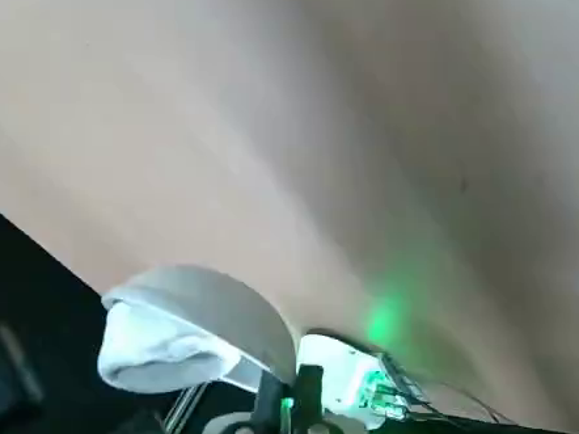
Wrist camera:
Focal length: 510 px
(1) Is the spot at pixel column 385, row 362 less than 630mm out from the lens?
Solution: nope
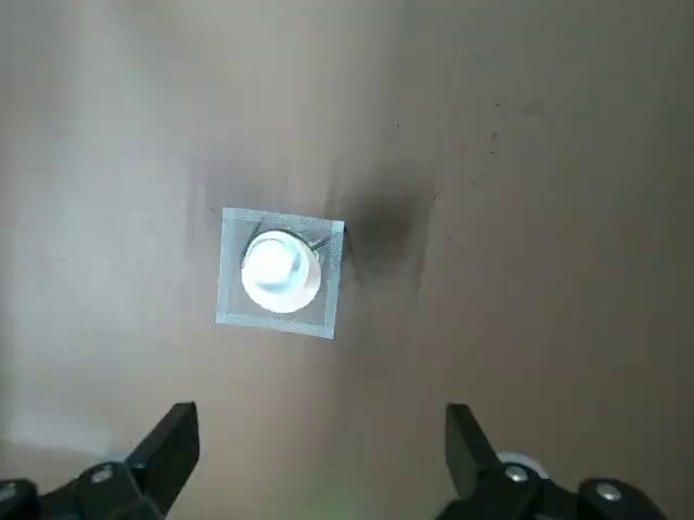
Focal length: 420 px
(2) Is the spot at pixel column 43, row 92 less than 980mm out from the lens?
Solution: yep
